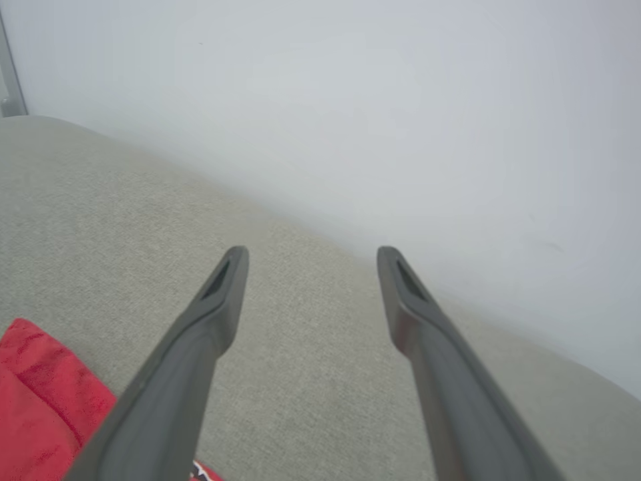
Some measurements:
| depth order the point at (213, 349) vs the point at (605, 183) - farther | The point at (605, 183). |
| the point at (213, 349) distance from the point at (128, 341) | 25.0 cm. |
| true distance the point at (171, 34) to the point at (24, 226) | 42.5 cm. |
